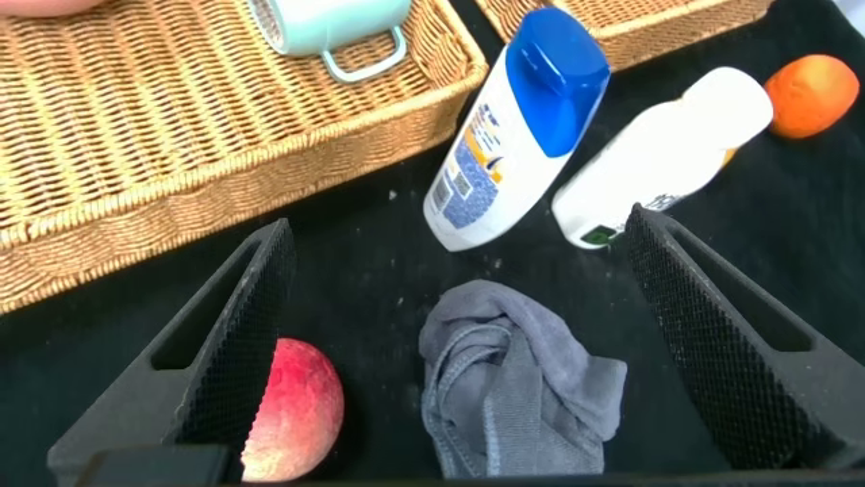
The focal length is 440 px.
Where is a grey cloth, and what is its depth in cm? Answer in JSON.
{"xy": [521, 394], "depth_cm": 21.9}
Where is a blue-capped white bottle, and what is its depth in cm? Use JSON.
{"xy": [521, 133], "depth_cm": 19.7}
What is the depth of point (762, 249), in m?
0.39
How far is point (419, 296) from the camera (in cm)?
29.2
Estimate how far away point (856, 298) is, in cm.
39.6
